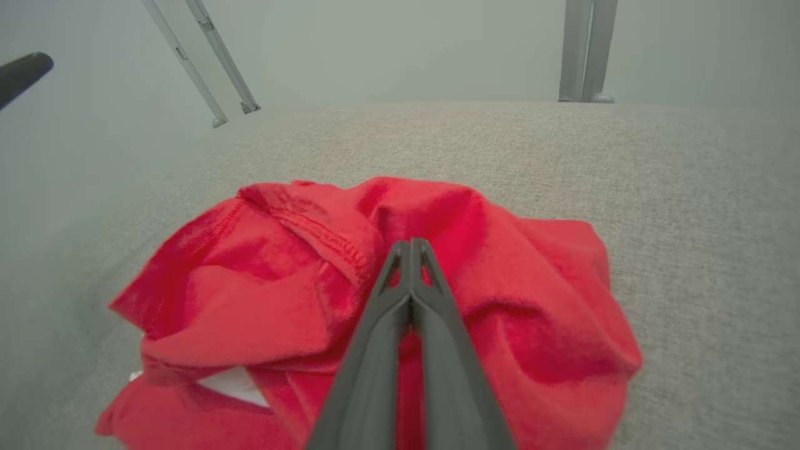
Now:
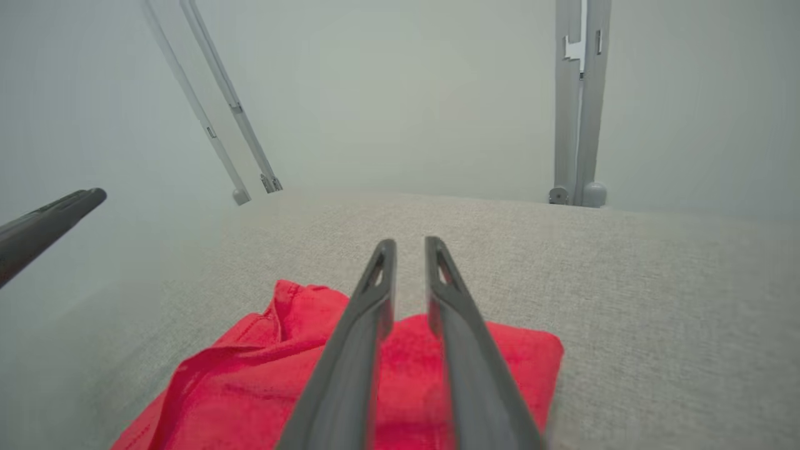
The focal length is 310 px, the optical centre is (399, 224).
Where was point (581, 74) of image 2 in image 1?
out of view
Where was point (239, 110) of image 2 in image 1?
[209, 27]
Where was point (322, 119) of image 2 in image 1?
[303, 31]
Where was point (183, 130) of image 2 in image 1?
[148, 50]
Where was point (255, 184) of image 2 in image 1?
[235, 113]
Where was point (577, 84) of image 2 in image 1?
out of view
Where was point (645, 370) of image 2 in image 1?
[667, 239]
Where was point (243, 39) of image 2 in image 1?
out of view
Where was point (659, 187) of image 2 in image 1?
[669, 94]
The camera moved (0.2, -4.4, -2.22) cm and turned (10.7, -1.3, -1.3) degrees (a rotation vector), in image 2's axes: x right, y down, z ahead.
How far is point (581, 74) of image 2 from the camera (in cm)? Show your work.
In image 1: out of view, so can't triangulate
Estimated depth ≈ 50.4 cm
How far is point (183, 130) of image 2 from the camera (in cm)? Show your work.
In image 1: (148, 50)
Lens distortion: too large to triangulate
Estimated depth ≈ 92.4 cm
